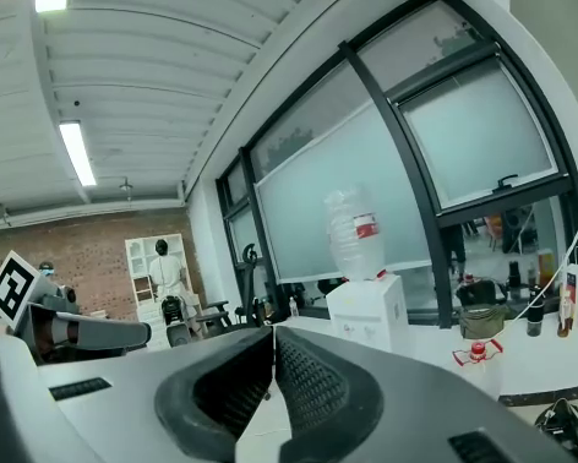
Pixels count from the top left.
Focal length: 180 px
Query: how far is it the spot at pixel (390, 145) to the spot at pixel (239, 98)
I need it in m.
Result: 1.493
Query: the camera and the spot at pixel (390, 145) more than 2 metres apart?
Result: no
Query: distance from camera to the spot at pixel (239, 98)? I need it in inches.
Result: 63.7
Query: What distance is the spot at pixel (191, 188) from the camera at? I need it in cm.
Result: 302.0
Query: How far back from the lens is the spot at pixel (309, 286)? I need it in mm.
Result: 1885
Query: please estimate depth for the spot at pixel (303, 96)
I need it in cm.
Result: 157.3
